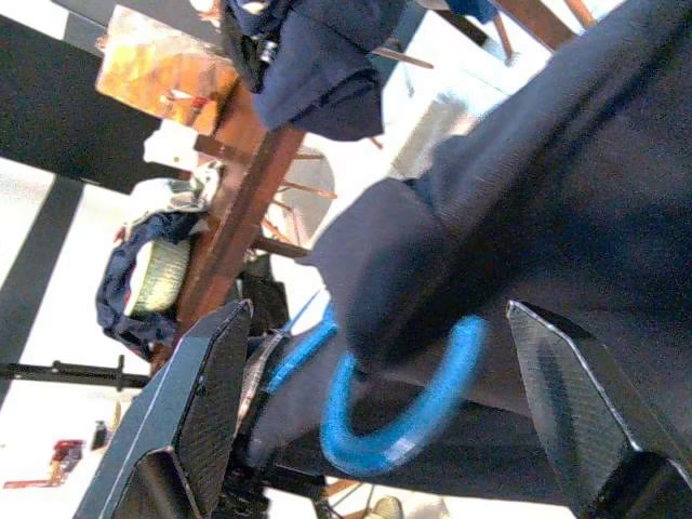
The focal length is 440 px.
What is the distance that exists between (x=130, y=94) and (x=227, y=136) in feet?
0.70

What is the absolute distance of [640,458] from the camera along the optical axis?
6.5cm

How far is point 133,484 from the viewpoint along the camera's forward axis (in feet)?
0.20

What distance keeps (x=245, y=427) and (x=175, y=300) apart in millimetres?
812

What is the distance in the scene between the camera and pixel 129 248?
88.8 centimetres

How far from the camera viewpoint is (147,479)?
2.56 inches

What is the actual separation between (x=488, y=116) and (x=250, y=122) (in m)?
0.75

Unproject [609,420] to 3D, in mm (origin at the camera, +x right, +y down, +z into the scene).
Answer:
(43, 27, 70)

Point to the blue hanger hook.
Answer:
[411,415]

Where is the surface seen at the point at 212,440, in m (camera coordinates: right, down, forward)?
(-0.025, 0.035, 0.081)

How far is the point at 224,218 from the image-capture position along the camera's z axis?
31.85 inches

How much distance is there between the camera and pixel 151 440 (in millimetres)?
66

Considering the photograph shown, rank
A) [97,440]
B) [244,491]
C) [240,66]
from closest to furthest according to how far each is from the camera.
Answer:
[244,491]
[240,66]
[97,440]

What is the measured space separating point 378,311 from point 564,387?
43 millimetres

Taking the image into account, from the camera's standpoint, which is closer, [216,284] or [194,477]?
[194,477]

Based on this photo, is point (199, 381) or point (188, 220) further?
point (188, 220)

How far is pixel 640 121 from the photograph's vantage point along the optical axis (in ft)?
0.36

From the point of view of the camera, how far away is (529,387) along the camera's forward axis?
0.10 meters
